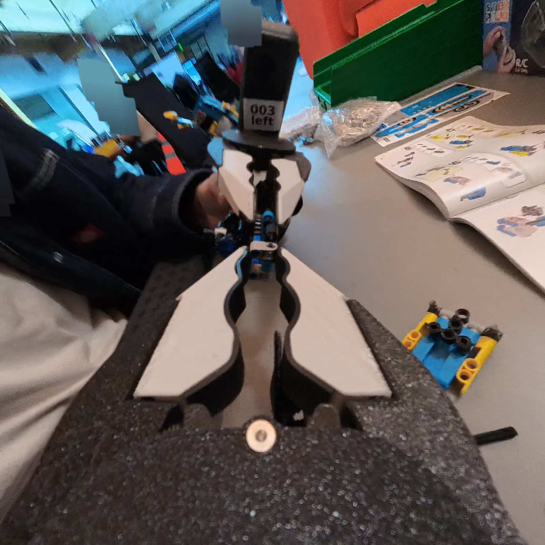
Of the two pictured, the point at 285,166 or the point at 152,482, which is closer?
the point at 152,482

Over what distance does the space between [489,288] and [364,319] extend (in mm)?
163

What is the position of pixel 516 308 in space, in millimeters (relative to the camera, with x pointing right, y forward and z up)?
(162, 172, -24)

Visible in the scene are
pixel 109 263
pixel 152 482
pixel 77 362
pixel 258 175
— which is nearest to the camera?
pixel 152 482

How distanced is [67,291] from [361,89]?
23.86 inches

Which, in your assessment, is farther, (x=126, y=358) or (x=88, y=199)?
(x=88, y=199)

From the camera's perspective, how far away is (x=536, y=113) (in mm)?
309

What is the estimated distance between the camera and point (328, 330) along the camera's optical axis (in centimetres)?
8.2

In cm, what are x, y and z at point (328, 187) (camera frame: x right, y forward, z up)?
(8.3, 38.2, 12.8)

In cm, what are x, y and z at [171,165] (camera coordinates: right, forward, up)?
(-101.5, 248.2, 106.0)

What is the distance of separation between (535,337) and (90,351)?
0.454m

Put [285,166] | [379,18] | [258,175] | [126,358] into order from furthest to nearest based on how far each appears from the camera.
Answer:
[379,18] > [258,175] > [285,166] > [126,358]

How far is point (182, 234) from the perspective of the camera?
1.140ft

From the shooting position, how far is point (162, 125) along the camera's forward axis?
43.45 inches

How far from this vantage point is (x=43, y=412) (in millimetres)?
250

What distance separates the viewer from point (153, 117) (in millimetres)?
1077

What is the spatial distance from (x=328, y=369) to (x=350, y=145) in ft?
1.559

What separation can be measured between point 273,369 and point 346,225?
0.187 m

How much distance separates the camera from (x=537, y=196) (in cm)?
21.1

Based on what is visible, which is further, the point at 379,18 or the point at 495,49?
the point at 379,18

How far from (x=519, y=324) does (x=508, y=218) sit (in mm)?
92

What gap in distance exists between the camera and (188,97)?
3.550 meters

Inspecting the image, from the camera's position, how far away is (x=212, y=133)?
498mm
